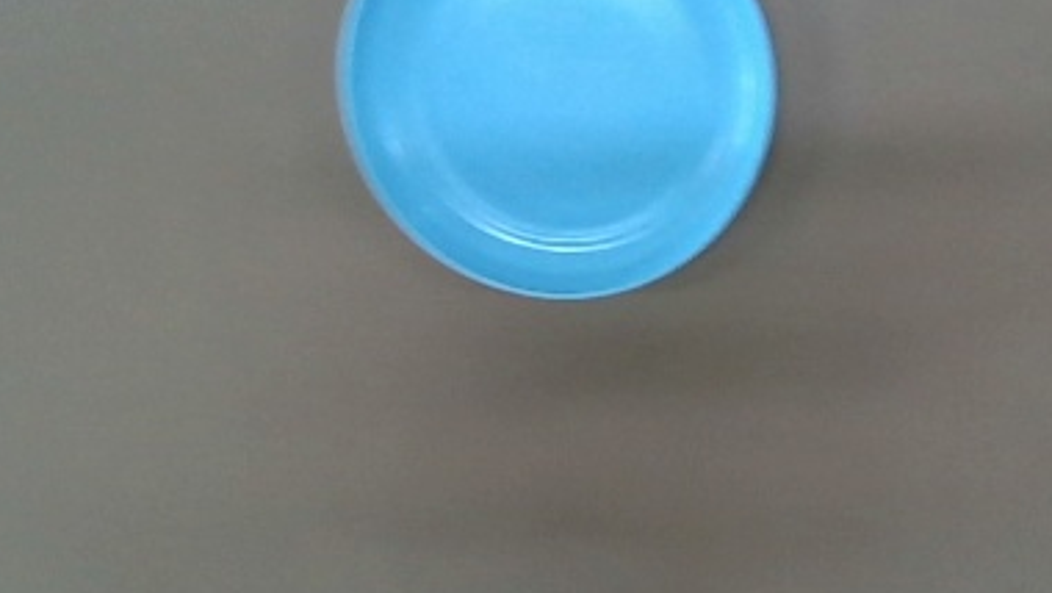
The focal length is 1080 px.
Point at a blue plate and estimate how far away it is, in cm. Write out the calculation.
Pixel: (557, 65)
Edge pixels: (339, 83), (773, 83)
Apparent size = 773 − 339 = 434 px
Physical size ≈ 19.8 cm
Distance = focal length × physical size / apparent size = 1080 × 19.8 / 434 = 49.3 cm
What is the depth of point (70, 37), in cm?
51.4
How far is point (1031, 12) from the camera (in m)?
0.492
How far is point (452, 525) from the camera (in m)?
0.584
